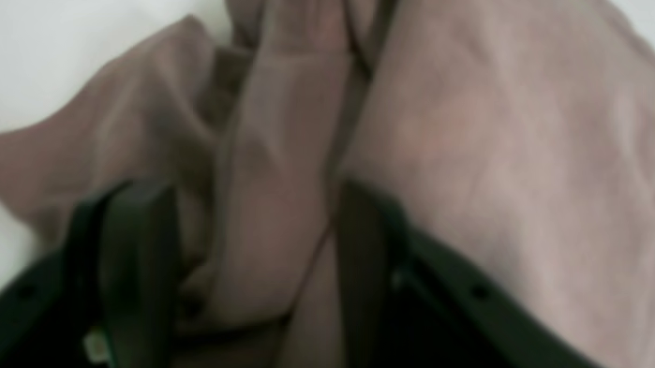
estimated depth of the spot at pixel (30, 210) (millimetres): 139
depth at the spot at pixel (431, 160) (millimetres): 106
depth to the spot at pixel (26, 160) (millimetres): 139
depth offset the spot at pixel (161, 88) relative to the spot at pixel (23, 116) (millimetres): -30
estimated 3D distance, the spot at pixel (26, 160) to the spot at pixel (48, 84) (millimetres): 46
